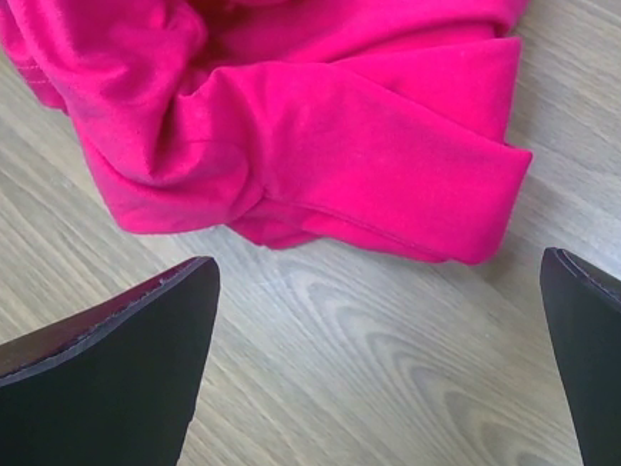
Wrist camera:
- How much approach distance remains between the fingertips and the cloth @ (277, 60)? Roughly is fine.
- approx. 13 centimeters
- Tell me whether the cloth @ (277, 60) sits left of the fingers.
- yes
